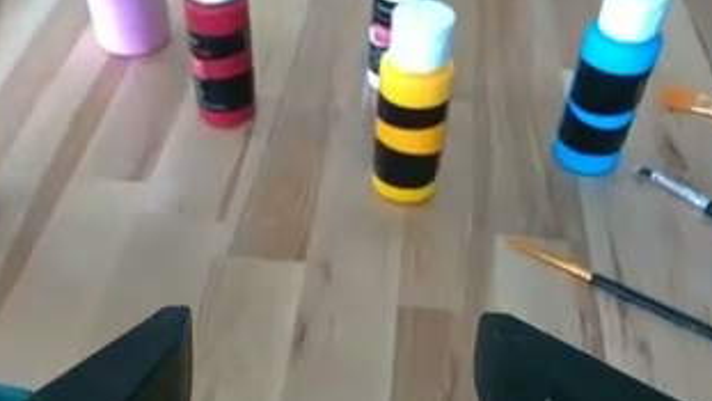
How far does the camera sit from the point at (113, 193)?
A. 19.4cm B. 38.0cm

B

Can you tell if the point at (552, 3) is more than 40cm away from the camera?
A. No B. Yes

B

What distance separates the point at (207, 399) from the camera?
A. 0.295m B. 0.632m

A

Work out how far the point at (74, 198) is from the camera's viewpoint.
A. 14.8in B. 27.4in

A

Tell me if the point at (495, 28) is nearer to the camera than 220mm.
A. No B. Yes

A

